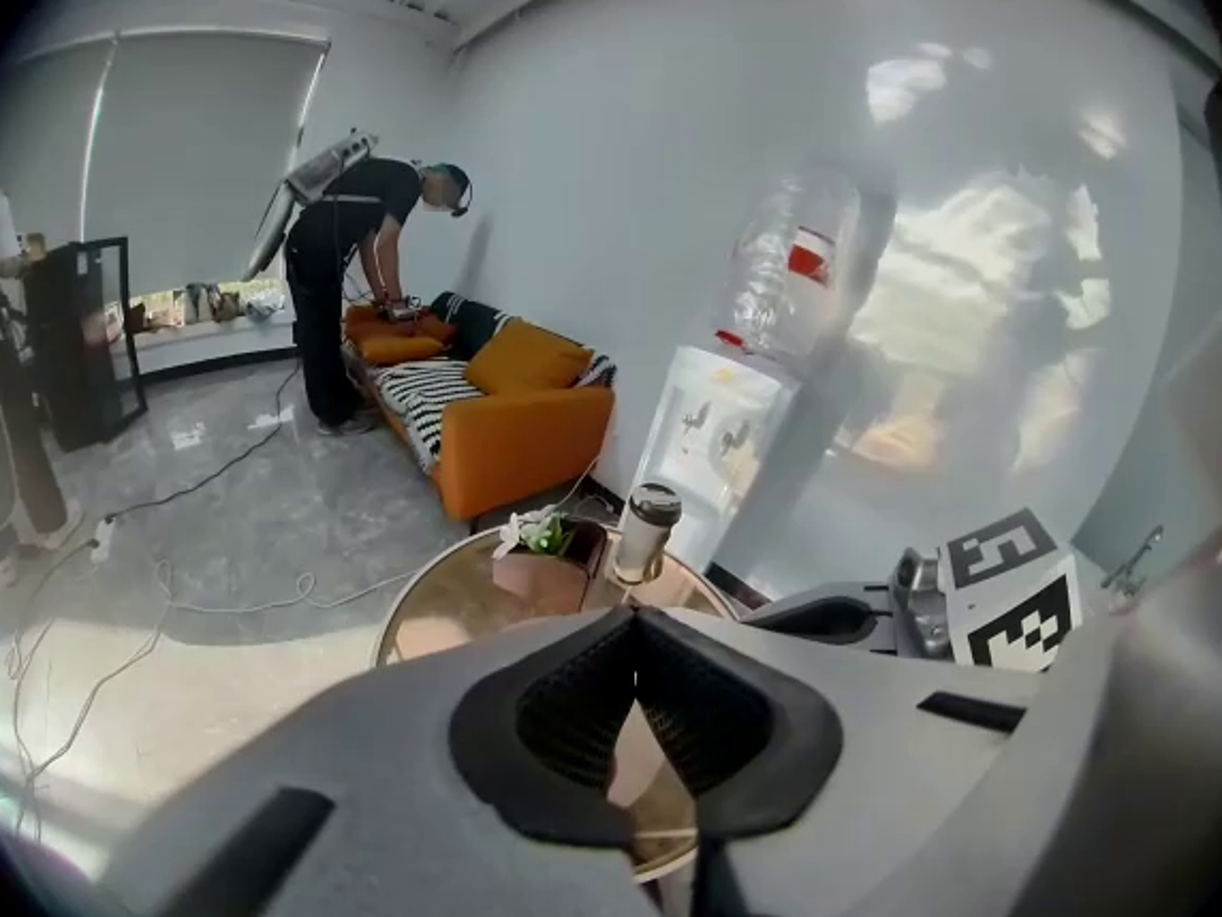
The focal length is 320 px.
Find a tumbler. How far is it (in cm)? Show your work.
Pixel: (644, 531)
Opposite edges: (617, 526), (666, 542)
Size in pixels = sqrt((666 - 617)**2 + (542 - 526)**2) = 52 px
True size ~ 8.7 cm
Depth = focal length * true size / size in pixels = 320 * 8.7 / 52 = 53.5 cm
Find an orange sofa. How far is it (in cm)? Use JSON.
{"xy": [513, 417], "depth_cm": 93.1}
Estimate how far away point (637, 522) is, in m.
0.509
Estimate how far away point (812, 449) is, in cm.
90.5
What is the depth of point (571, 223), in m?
1.228
